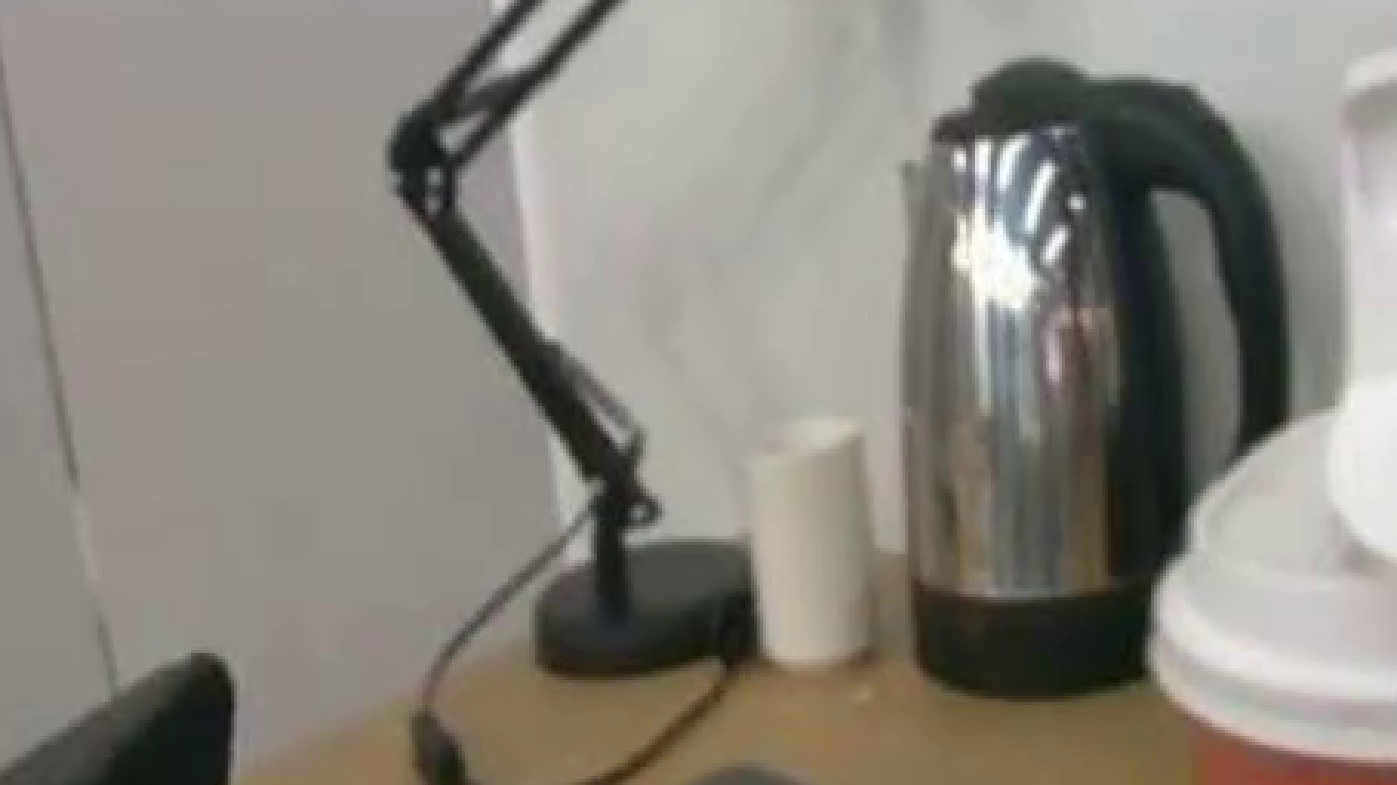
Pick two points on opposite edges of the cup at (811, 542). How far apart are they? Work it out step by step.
True size ≈ 6.8 cm
Edge pixels: (748, 547), (868, 539)
Size in pixels = √((868 - 748)² + (547 - 539)²) = 120 px
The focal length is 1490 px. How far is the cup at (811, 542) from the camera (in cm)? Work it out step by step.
Depth = focal length × true size / size in pixels = 1490 × 6.8 / 120 = 84.4 cm
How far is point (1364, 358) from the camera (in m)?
0.245
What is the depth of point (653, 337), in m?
1.230
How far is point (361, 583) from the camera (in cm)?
134.3
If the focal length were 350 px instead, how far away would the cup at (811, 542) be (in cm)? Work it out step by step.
Depth = focal length × true size / size in pixels = 350 × 6.8 / 120 = 19.8 cm
